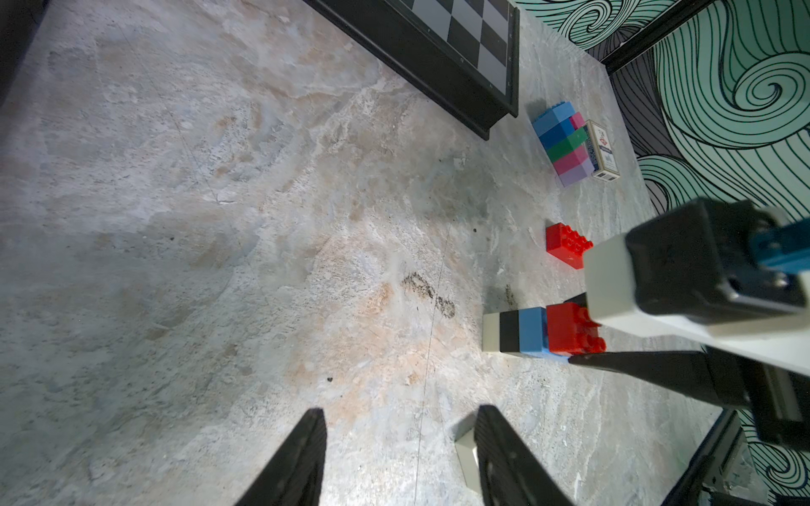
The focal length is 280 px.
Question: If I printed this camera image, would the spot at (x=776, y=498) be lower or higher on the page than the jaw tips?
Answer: Lower.

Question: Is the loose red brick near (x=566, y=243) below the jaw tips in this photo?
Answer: No.

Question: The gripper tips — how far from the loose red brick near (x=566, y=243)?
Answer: 31 cm.

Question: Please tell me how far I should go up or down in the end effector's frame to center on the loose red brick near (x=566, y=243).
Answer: Down by 5 cm.

